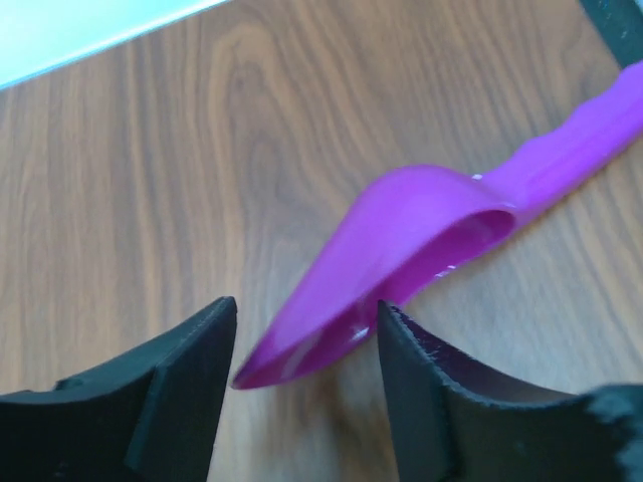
Question: How far is the purple plastic scoop from where the fingertips are?
Answer: 54 mm

